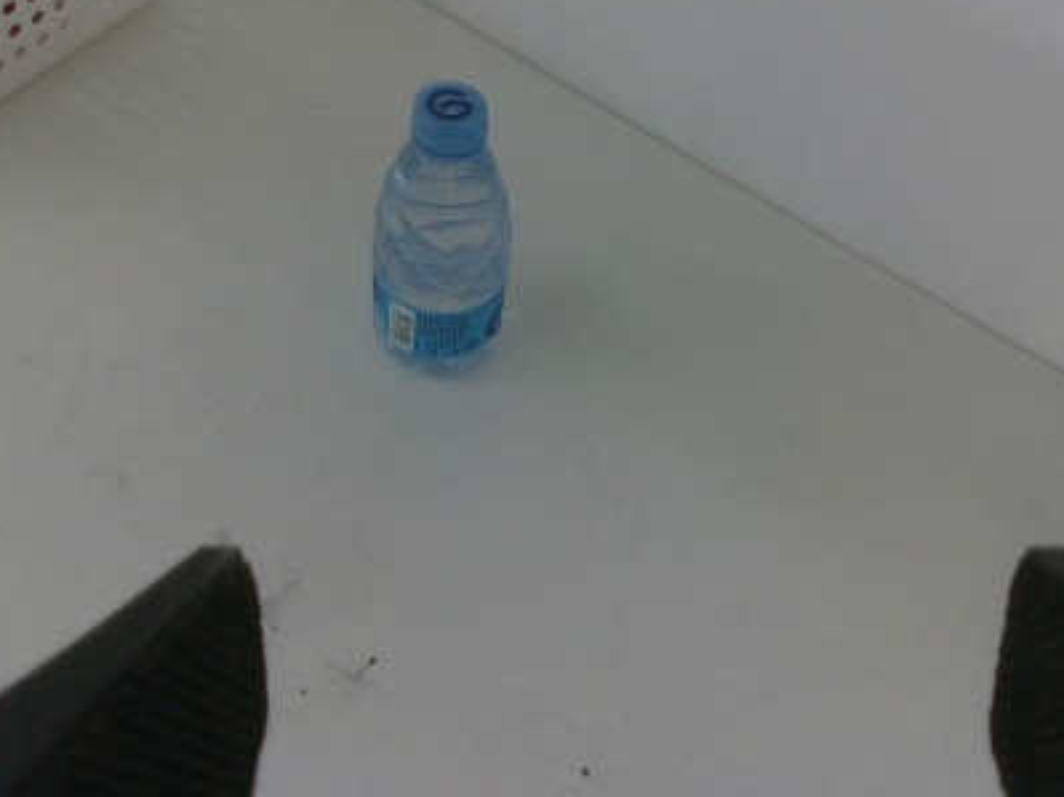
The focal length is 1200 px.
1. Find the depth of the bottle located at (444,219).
about 0.526 meters
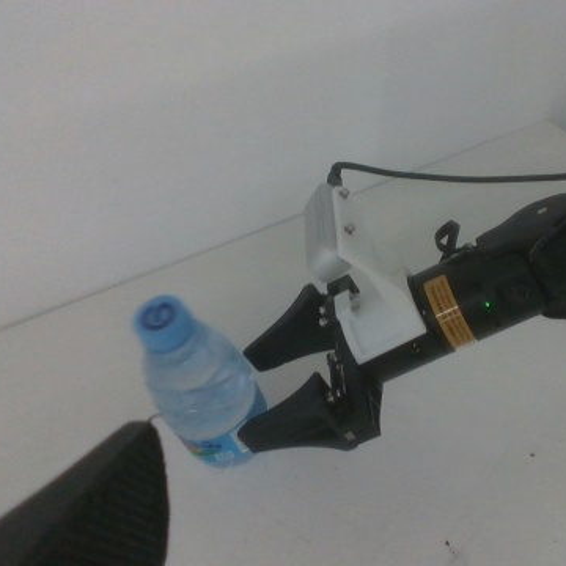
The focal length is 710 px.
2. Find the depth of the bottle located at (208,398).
about 0.466 meters
